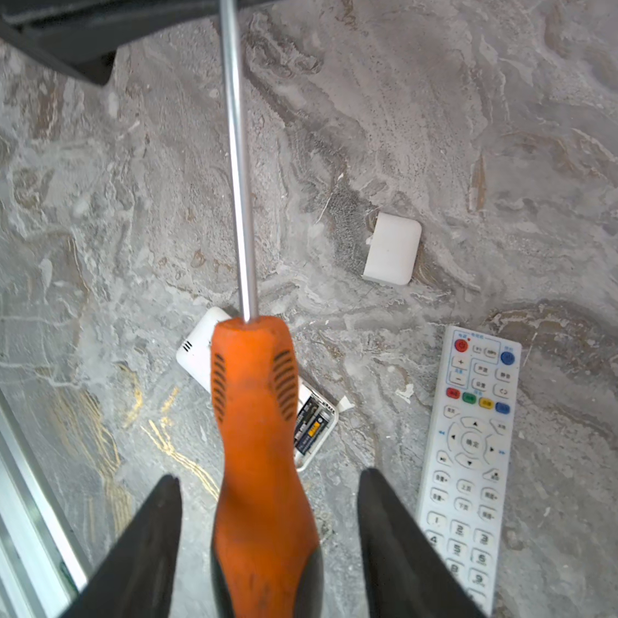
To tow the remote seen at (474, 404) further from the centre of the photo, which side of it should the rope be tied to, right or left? Right.
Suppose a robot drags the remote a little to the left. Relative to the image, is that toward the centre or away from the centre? Toward the centre.
